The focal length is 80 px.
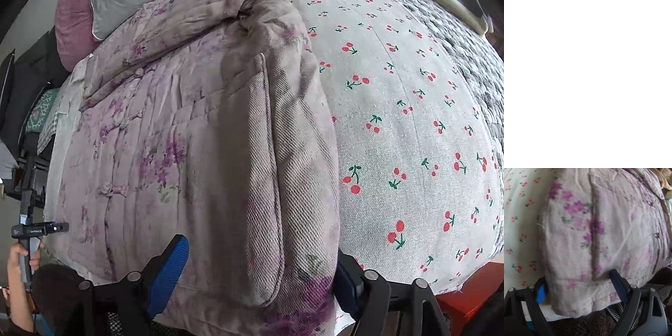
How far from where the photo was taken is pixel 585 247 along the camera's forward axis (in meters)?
0.087

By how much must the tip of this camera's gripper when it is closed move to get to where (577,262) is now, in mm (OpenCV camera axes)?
(-2, -21, -46)

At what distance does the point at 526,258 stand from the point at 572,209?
0.247 ft

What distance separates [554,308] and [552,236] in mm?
95

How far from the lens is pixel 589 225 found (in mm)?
84

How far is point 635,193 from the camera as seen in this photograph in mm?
112

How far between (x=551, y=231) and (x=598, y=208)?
5.7 cm

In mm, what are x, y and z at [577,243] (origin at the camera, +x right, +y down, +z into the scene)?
(-10, -8, 81)

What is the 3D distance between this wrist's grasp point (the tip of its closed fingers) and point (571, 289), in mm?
50

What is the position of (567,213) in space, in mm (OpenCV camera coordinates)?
(-20, -37, 68)

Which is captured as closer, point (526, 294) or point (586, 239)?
point (526, 294)

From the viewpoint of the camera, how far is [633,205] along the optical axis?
0.356 feet

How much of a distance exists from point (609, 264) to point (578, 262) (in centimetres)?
4.4

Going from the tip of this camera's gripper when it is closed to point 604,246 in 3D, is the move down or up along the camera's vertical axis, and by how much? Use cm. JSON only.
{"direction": "up", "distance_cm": 3.9}

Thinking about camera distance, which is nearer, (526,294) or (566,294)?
(526,294)

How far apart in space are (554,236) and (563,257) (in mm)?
22

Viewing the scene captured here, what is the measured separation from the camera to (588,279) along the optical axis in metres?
0.098

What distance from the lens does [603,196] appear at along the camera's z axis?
7.8cm

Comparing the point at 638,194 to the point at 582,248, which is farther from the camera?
the point at 638,194

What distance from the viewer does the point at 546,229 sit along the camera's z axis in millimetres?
63

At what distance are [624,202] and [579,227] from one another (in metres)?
0.083

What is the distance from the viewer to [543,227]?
6.2 cm

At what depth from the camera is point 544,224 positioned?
6.1 cm

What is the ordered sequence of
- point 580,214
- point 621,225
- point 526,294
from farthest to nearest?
1. point 621,225
2. point 580,214
3. point 526,294

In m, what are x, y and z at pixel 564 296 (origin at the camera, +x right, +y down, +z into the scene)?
(-0.027, 0.052, 0.079)

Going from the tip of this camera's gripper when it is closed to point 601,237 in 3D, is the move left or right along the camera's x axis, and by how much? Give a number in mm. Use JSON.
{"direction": "right", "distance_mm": 24}

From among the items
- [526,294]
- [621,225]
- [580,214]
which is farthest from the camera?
[621,225]
